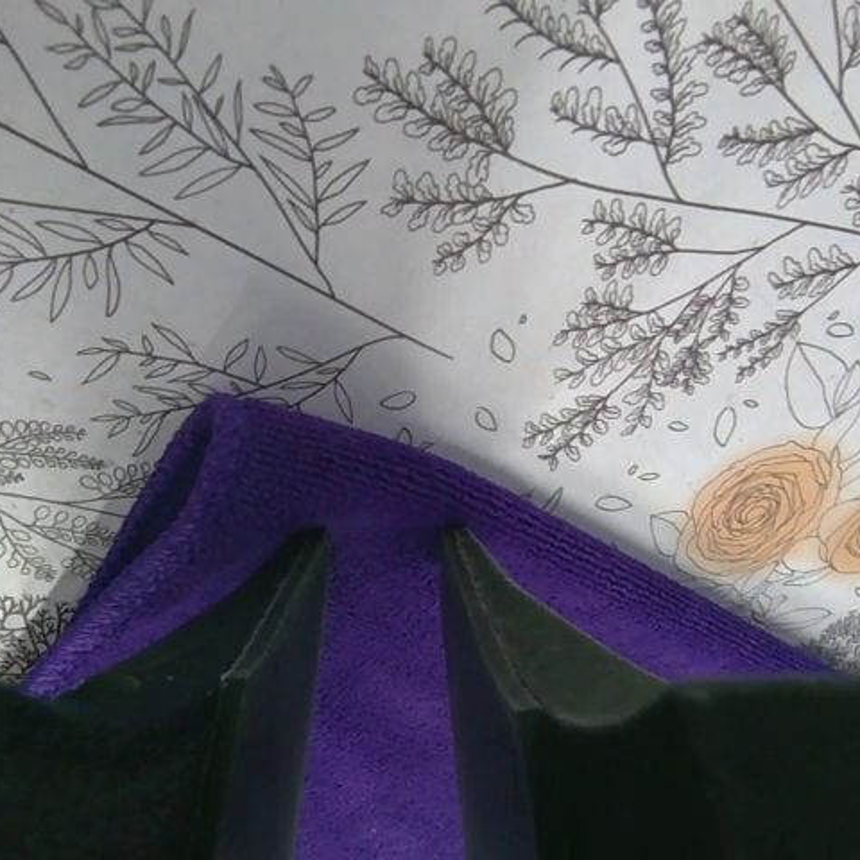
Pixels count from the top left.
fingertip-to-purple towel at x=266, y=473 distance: 2.9 cm
